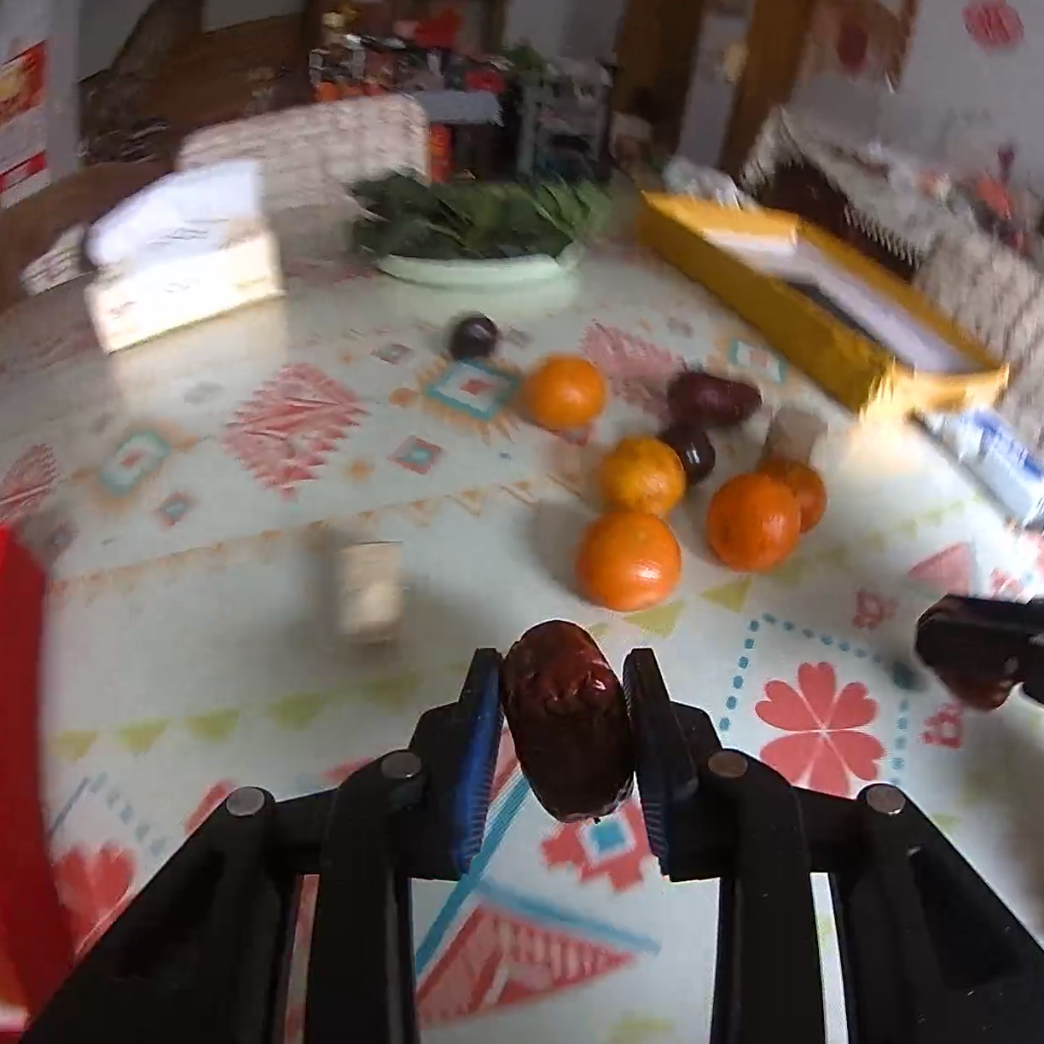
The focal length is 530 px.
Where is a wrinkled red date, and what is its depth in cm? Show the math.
Location: (559, 689)
Endpoints: (513, 738), (625, 703)
Apparent span = √((625 − 513)² + (738 − 703)²) = 117 px
Real span ≈ 2.4 cm
Depth = focal length × real span / apparent span = 530 × 2.4 / 117 = 10.9 cm
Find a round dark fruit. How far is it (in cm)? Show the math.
Location: (687, 439)
Endpoints: (674, 423), (707, 475)
Apparent span = √((707 − 674)² + (475 − 423)²) = 62 px
Real span ≈ 2.6 cm
Depth = focal length × real span / apparent span = 530 × 2.6 / 62 = 22.2 cm
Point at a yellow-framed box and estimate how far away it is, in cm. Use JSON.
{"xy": [838, 358], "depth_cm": 28.3}
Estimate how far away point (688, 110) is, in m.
2.268
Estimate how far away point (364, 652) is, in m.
0.156
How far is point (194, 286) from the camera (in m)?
0.260
